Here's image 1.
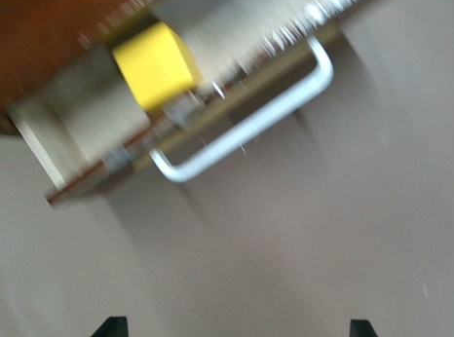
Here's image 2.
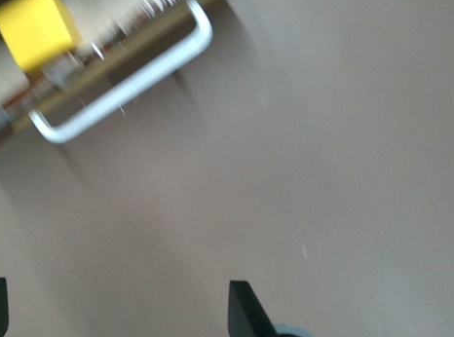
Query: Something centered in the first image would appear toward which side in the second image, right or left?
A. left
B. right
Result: A
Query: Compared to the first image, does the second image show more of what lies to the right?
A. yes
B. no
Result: A
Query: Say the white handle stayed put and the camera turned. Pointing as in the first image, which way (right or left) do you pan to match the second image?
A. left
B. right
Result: B
